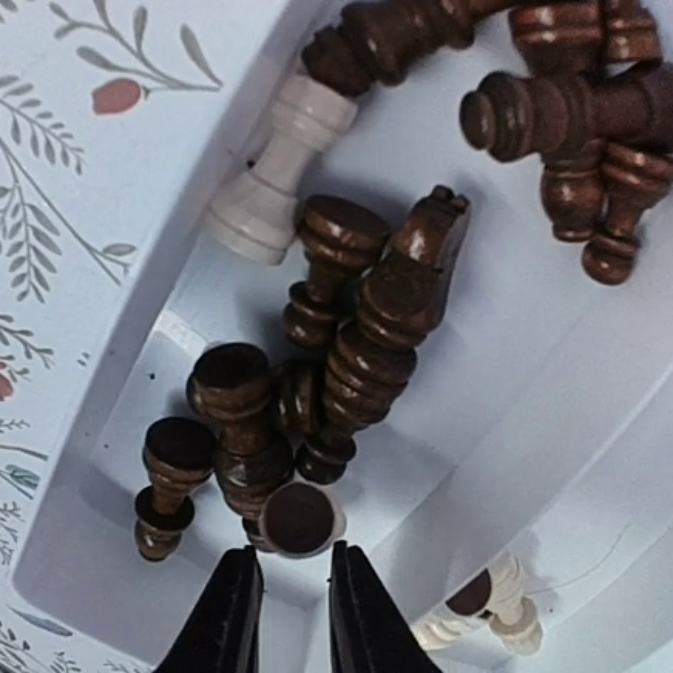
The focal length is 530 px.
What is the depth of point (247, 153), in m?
0.10
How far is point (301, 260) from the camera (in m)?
0.10
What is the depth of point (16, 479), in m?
0.14
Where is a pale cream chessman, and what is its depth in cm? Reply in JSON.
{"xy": [253, 210], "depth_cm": 8.8}
